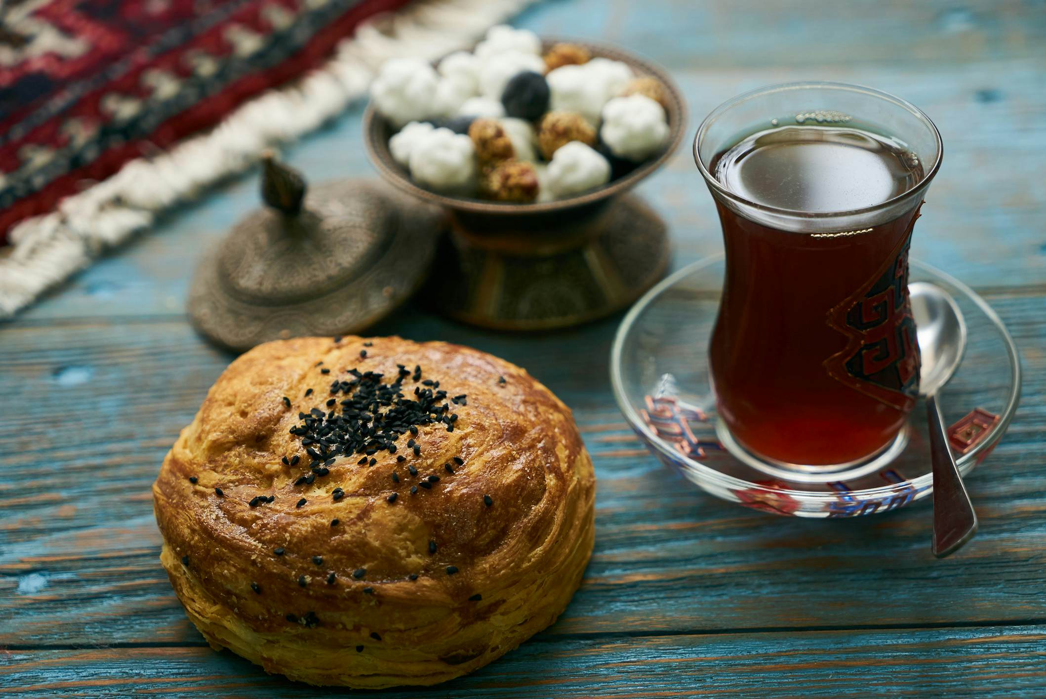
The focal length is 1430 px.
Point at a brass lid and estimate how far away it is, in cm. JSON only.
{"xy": [314, 261], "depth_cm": 44.0}
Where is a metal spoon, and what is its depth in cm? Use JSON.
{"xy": [931, 380], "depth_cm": 38.4}
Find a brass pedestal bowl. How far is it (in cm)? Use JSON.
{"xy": [545, 239], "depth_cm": 43.5}
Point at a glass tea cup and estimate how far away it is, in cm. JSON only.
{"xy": [816, 271], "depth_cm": 34.0}
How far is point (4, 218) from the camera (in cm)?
47.8
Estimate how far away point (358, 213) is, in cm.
45.2
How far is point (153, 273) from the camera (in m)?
0.47
